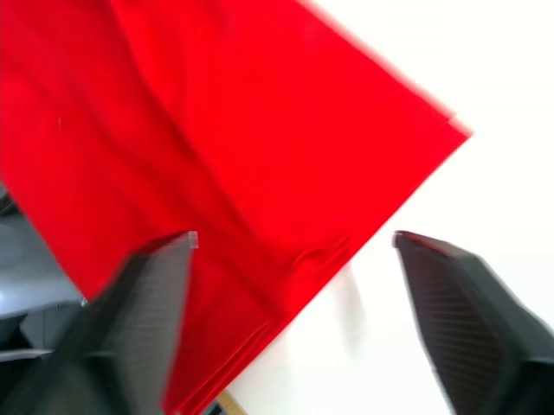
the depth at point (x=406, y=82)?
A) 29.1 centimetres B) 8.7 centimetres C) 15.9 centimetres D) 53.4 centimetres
C
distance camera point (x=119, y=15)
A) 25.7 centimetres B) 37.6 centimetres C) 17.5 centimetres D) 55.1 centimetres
C
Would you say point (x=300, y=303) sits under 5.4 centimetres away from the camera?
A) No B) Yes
A
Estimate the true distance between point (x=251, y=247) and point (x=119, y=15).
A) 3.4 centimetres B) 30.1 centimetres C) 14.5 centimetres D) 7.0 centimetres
C
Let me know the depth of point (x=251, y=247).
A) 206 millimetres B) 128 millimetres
B
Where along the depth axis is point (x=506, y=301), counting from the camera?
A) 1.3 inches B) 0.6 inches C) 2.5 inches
C
